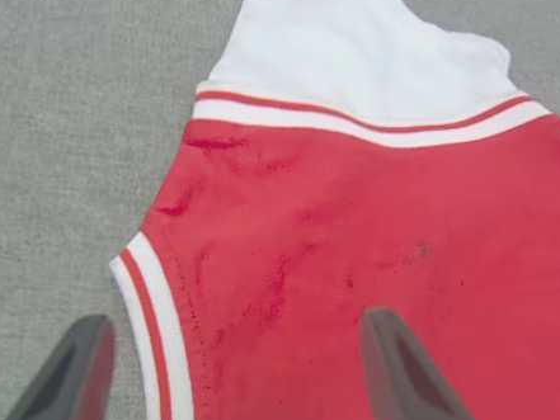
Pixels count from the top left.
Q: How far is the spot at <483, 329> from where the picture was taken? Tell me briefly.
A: Roughly 23.5 centimeters.
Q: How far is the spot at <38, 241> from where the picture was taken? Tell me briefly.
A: Roughly 21.9 centimeters.
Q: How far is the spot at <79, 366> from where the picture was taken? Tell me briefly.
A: Roughly 8.7 centimeters.
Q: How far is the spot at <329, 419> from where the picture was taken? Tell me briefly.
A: Roughly 20.2 centimeters.
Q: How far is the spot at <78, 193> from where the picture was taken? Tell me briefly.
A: Roughly 23.5 centimeters.
